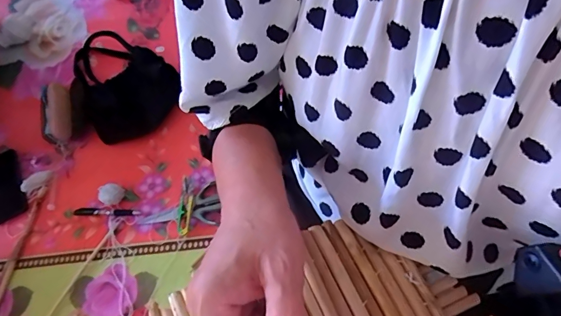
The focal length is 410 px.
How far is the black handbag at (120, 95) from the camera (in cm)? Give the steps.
Edges: (111, 30), (111, 144)
Physical size across the view ≈ 25.7 cm
Apparent size = 144 − 30 = 114 px
Distance from the camera = focal length × physical size ÷ apparent size = 410 × 25.7 ÷ 114 = 92.4 cm
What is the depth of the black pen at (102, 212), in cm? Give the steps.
Edges: (73, 211), (141, 212)
Physical size across the view ≈ 13.5 cm
Apparent size = √((141 − 73)² + (212 − 211)²) = 68 px
Distance from the camera = focal length × physical size ÷ apparent size = 410 × 13.5 ÷ 68 = 81.4 cm
